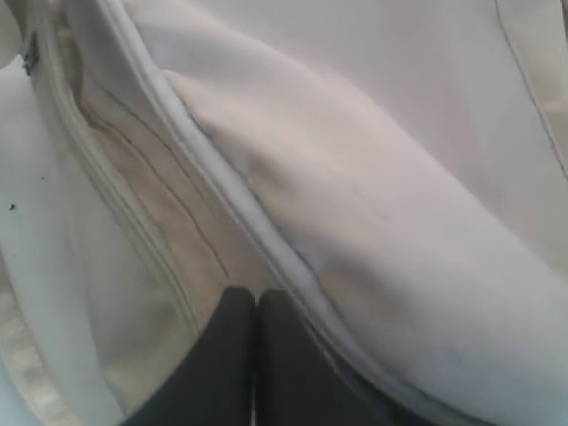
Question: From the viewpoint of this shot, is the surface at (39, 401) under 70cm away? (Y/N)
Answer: Y.

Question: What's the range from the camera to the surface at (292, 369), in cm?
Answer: Close to 8.7cm.

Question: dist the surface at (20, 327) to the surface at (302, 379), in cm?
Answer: roughly 28.4cm

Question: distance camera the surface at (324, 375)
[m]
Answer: About 0.086m.

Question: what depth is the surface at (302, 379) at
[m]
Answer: Its depth is about 0.085m.

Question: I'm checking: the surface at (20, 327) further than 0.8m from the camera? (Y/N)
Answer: N.

